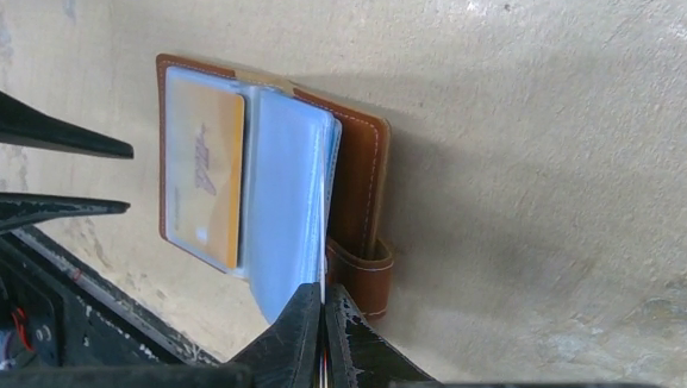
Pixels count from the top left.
- How far is it from pixel (609, 267) over to pixel (151, 344), in inches?
- Looks like 11.4 in.
- Which sits in front relative to the camera, pixel (393, 230) or pixel (609, 267)?
- Pixel (609, 267) is closer.
- Is it more than 10 in from the camera to pixel (408, 81)? (Y/N)
- N.
- Report the depth value at pixel (355, 249). Use inches.
- Close to 7.0 in.
- Could you estimate how far pixel (679, 144) is from the camera, in inches?
- Somewhere near 5.6 in.
- Order pixel (642, 67) and pixel (151, 344) by distance to the camera: which is closest?
- Pixel (642, 67) is closer.
